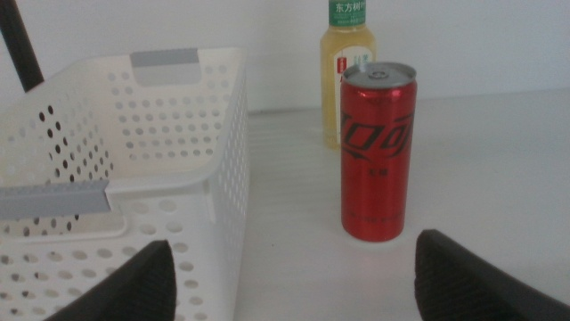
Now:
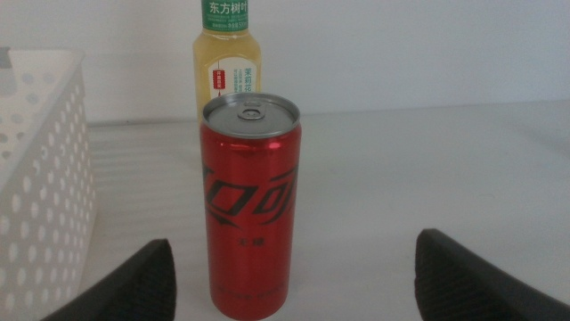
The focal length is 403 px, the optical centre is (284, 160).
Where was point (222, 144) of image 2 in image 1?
[358, 95]
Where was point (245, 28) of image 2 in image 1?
[363, 22]
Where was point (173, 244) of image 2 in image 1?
[308, 194]
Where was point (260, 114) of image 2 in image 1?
[385, 74]
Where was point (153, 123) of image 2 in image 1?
[281, 112]
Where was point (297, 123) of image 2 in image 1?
[413, 79]
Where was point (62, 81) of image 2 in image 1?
[240, 65]
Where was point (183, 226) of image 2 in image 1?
[315, 182]
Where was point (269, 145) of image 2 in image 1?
[392, 92]
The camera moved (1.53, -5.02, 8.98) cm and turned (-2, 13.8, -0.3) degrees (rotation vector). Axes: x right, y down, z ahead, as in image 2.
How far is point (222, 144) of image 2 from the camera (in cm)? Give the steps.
In image 1: (358, 95)
Lens distortion: small
With the camera's turn undone = (358, 95) rotated by (2, -13.8, 0.3) degrees = (261, 82)
Parallax in y = 82 − 144 = -62 px
Pixels from centre = 82 − 160 = -78 px
Depth = (focal length × move down − pixels from centre × move ahead) ÷ parallax = (403 × (-5.02) − (-78) × 8.98) ÷ (-62) = (-2023.06 − (-700.44)) ÷ (-62) = -1322.62 ÷ (-62) = 21.3 cm
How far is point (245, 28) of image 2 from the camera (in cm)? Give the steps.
In image 1: (363, 22)
Lens distortion: small
With the camera's turn undone = (363, 22) rotated by (2, -13.8, 0.3) degrees = (266, 9)
Parallax in x = 266 − 245 = 21 px
Pixels from centre = 266 − 284 = -18 px
Depth = (focal length × move right − pixels from centre × move ahead) ÷ parallax = (403 × 1.53 − (-18) × 8.98) ÷ 21 = (616.59 − (-161.64)) ÷ 21 = 778.23 ÷ 21 = 37.1 cm
